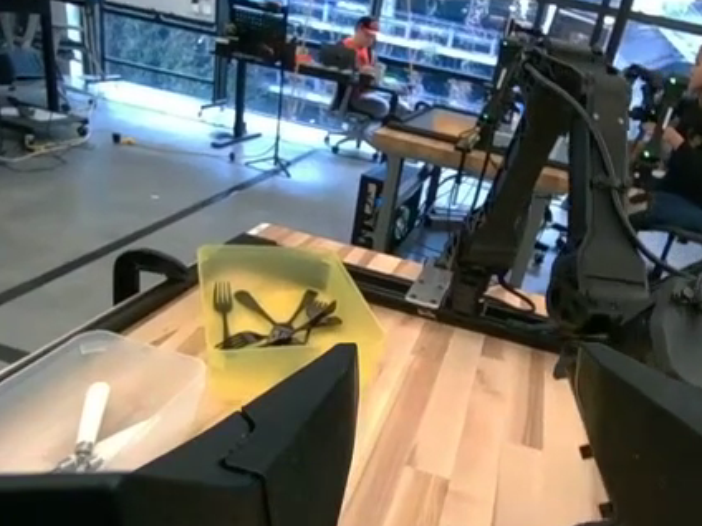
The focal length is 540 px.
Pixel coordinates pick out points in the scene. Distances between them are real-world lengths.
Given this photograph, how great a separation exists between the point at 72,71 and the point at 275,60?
78.88 inches

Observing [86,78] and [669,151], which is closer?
[669,151]

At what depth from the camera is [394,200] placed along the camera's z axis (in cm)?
213.0

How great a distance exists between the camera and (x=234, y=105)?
4583mm

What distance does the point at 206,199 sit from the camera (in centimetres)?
336.8

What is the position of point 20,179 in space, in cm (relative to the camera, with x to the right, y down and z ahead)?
(-183.5, -46.7, 325.6)

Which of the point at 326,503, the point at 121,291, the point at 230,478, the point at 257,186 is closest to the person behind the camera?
the point at 230,478

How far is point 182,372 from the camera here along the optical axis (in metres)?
0.513

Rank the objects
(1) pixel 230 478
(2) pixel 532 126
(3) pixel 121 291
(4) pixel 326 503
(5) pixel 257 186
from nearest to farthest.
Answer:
(1) pixel 230 478
(4) pixel 326 503
(2) pixel 532 126
(3) pixel 121 291
(5) pixel 257 186

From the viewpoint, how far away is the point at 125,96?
5011 millimetres

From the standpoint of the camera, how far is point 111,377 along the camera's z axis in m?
0.530

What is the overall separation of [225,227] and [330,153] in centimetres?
195.7

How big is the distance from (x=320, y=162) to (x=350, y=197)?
784 millimetres

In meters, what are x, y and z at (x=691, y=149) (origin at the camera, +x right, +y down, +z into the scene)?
(1.467, -0.493, 2.150)

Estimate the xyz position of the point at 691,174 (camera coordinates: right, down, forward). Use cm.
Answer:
(148.6, -39.1, 217.7)

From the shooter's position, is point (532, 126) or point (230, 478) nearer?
point (230, 478)

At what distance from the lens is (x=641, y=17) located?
3.999 m

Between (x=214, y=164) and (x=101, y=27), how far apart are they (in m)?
2.015

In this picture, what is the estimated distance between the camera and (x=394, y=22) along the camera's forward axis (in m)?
4.215

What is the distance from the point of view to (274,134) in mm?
4650

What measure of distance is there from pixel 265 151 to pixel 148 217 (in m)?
1.614

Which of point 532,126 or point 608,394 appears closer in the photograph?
point 608,394

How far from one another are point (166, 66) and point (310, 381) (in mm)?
5406
